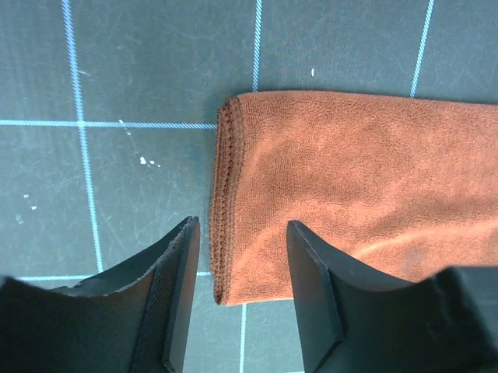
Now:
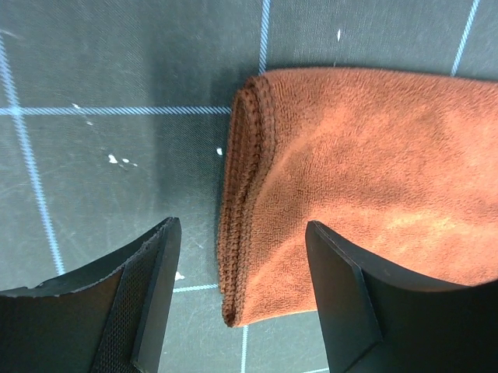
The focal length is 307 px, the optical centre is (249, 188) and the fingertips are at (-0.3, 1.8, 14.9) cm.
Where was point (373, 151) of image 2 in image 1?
[332, 155]
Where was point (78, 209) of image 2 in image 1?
[115, 198]
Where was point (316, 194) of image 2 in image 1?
[286, 190]
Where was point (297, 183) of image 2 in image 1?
[270, 180]
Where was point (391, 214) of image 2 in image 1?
[353, 209]
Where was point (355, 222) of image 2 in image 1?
[324, 217]
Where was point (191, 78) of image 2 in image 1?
[202, 102]
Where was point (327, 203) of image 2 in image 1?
[296, 198]
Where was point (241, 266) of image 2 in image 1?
[226, 249]
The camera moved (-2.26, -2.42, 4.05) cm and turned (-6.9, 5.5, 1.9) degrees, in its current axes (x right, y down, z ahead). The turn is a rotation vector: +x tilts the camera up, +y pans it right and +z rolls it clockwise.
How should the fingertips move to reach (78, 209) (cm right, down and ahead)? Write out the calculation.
Match in image 1: (115, 198)
Lens distortion: small
Corrected for the turn = (115, 198) rotated by (6.9, -5.5, -1.9) degrees = (78, 166)
Shift in y = 166 - 209 = -43 px
Pixels from centre = 166 - 188 = -22 px
Depth = (focal length * move down - pixels from centre * move ahead) / shift = (307 * (-2.42) - (-22) * 4.05) / (-43) = (-742.94 - (-89.1)) / (-43) = -653.84 / (-43) = 15.2 cm
Right of the camera = (x - centre x) * depth / focal length = (78 - 249) * 15.2 / 307 = -8.5 cm
Down from the camera = (y - centre y) * depth / focal length = (209 - 188) * 15.2 / 307 = 1.0 cm
Offset = (right, down, depth) - fingertips = (-8.5, 1.0, 15.2) - (-0.3, 1.8, 14.9) = (-8.2, -0.8, 0.3) cm
Between the fingers? no
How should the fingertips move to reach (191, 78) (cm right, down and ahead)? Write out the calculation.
Match in image 1: (202, 102)
Lens distortion: small
Corrected for the turn = (202, 102) rotated by (6.9, -5.5, -1.9) degrees = (165, 60)
Shift in x = 165 - 191 = -26 px
Pixels from centre = 165 - 249 = -84 px
Depth = (focal length * move right - pixels from centre * move ahead) / shift = (307 * (-2.26) - (-84) * 4.05) / (-26) = (-693.82 - (-340.2)) / (-26) = -353.62 / (-26) = 13.6 cm
Right of the camera = (x - centre x) * depth / focal length = (191 - 249) * 13.6 / 307 = -2.6 cm
Down from the camera = (y - centre y) * depth / focal length = (78 - 188) * 13.6 / 307 = -4.9 cm
Offset = (right, down, depth) - fingertips = (-2.6, -4.9, 13.6) - (-0.3, 1.8, 14.9) = (-2.3, -6.7, -1.3) cm
Between the fingers? no
